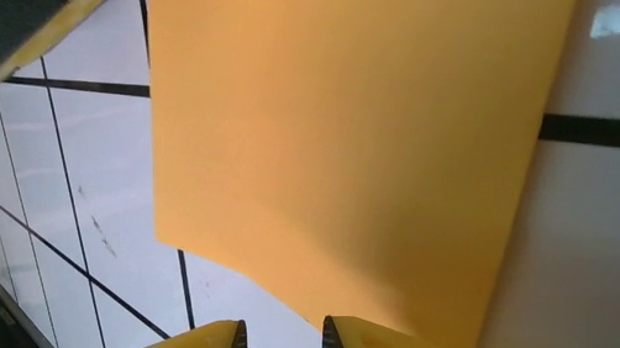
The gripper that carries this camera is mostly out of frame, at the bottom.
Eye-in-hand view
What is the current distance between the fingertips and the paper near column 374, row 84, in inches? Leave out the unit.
2.0
